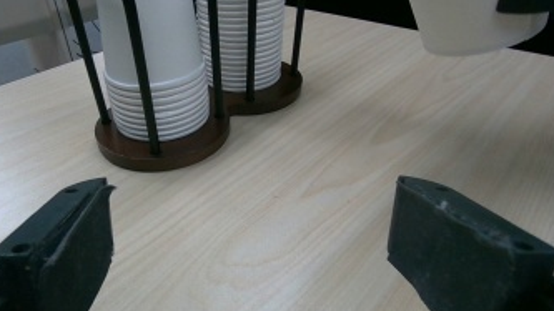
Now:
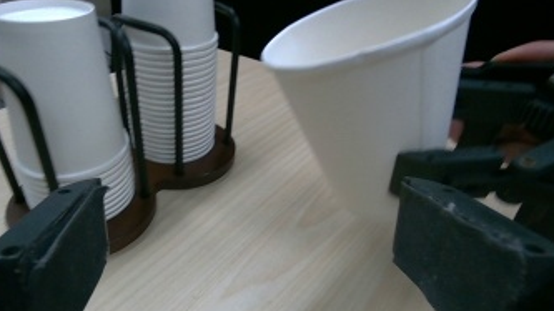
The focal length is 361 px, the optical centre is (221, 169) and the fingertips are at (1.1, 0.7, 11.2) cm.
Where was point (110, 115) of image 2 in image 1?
[192, 28]
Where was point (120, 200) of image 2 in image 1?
[198, 117]
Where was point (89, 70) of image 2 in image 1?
out of view
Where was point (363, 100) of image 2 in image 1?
out of view
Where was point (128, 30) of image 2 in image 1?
out of view
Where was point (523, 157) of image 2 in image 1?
out of view
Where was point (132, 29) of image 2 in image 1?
out of view
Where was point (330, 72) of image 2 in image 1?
out of view
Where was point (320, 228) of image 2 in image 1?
[394, 144]
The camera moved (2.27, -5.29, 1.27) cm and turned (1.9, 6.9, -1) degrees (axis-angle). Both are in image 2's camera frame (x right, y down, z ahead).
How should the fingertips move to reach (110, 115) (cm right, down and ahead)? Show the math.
Match in image 1: (192, 28)
Lens distortion: small
Without the rotation = (192, 28) rotated by (-1.9, -6.9, 1) degrees = (151, 39)
Shift in y = 39 - 115 = -76 px
Pixels from centre = 39 - 169 = -130 px
Depth = (focal length * move down - pixels from centre * move ahead) / shift = (361 * (-5.29) - (-130) * 1.27) / (-76) = (-1909.69 - (-165.1)) / (-76) = -1744.59 / (-76) = 23.0 cm
Right of the camera = (x - centre x) * depth / focal length = (110 - 221) * 23.0 / 361 = -7.1 cm
Down from the camera = (y - centre y) * depth / focal length = (115 - 169) * 23.0 / 361 = -3.4 cm
Offset = (right, down, depth) - fingertips = (-7.1, -3.4, 23.0) - (1.1, 0.7, 11.2) = (-8.2, -4.1, 11.8) cm
Between the fingers? no
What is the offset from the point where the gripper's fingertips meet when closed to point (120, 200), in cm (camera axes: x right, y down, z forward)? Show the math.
Match in image 1: (198, 117)
Lens distortion: small
Without the rotation = (198, 117) rotated by (-1.9, -6.9, 1) degrees = (155, 128)
Shift in y = 128 - 200 = -72 px
Pixels from centre = 128 - 169 = -41 px
Depth = (focal length * move down - pixels from centre * move ahead) / shift = (361 * (-5.29) - (-41) * 1.27) / (-72) = (-1909.69 - (-52.07)) / (-72) = -1857.62 / (-72) = 25.8 cm
Right of the camera = (x - centre x) * depth / focal length = (120 - 221) * 25.8 / 361 = -7.2 cm
Down from the camera = (y - centre y) * depth / focal length = (200 - 169) * 25.8 / 361 = 2.2 cm
Offset = (right, down, depth) - fingertips = (-7.2, 2.2, 25.8) - (1.1, 0.7, 11.2) = (-8.3, 1.5, 14.6) cm
Between the fingers? no
